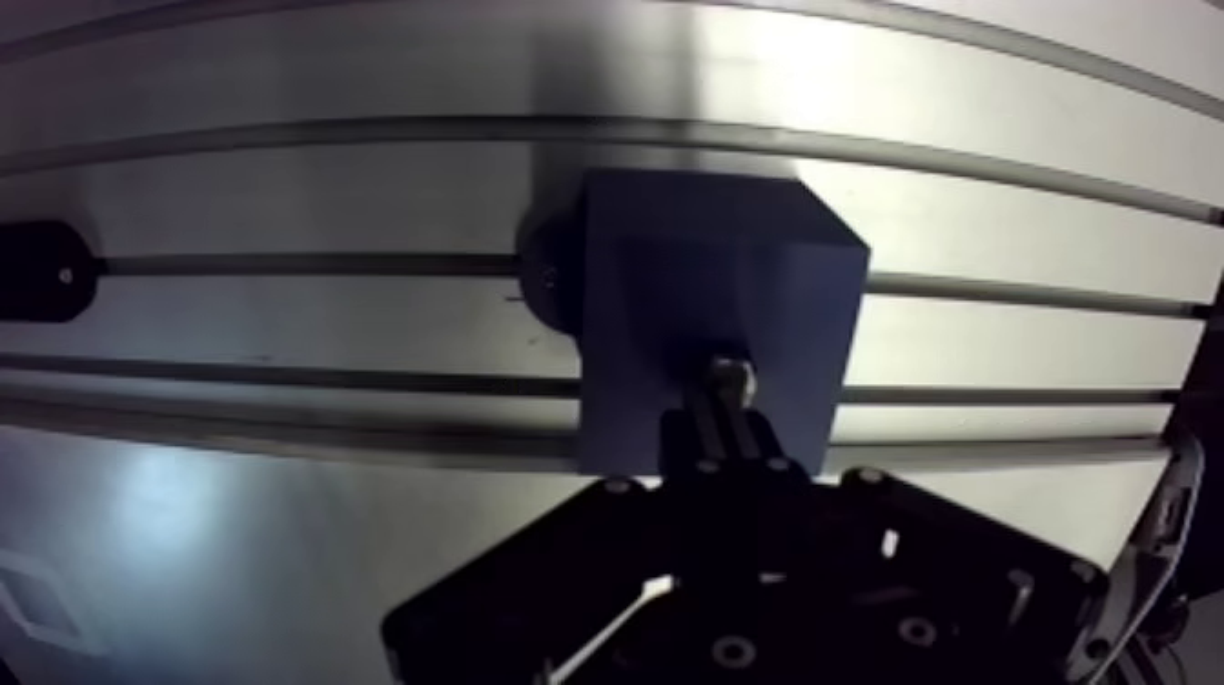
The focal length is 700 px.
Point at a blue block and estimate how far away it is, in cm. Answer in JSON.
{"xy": [724, 274], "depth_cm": 17.3}
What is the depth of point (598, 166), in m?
0.23
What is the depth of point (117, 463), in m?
0.28
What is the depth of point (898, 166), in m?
0.23
